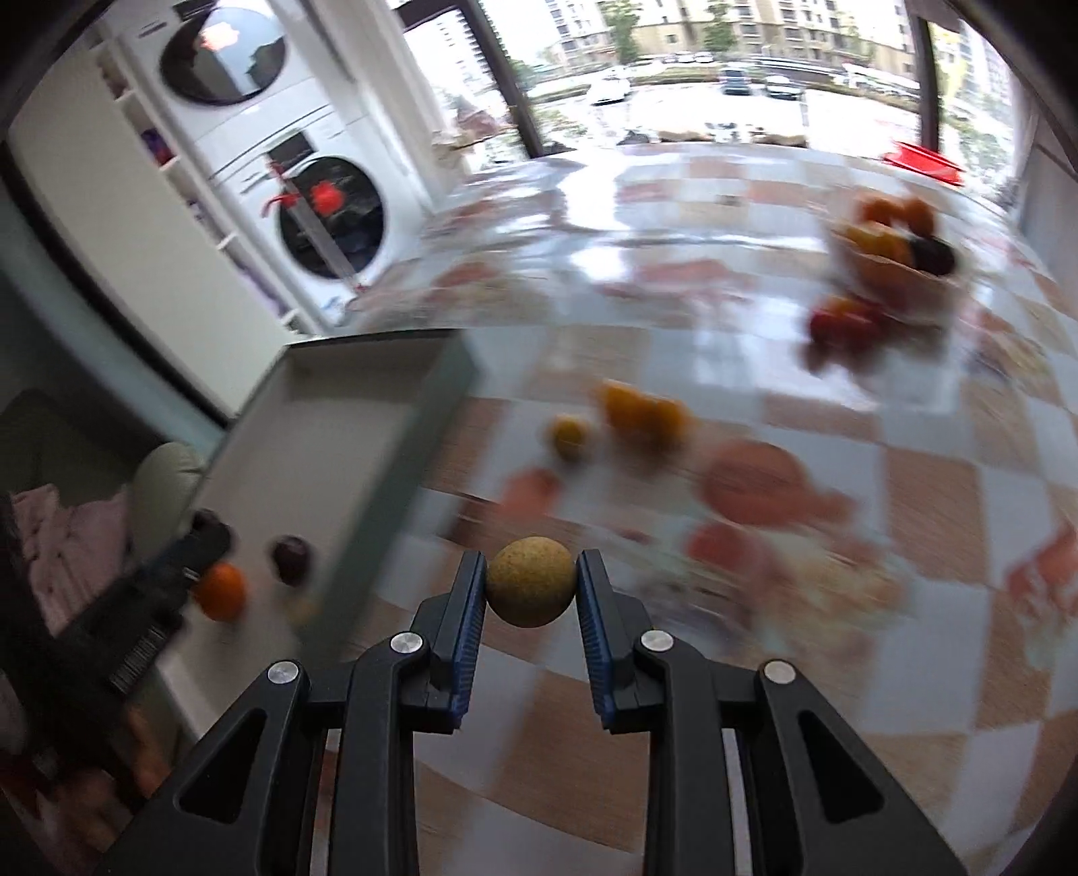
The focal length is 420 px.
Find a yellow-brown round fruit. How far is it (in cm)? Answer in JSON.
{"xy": [531, 590], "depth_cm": 10.3}
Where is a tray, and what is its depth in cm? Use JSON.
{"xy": [351, 430], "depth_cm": 26.9}
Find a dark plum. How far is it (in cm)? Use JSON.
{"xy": [290, 560], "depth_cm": 19.5}
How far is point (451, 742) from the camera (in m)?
0.14
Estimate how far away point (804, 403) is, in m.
0.17
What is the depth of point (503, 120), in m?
1.24
